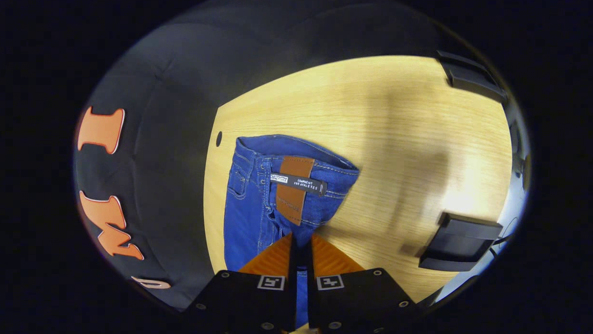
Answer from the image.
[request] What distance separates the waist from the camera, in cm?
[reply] 15 centimeters.
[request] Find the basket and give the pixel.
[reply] I don't see the basket anywhere in the frame.
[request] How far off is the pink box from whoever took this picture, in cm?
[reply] I can't answer that: there isn't a pink box in the photo.
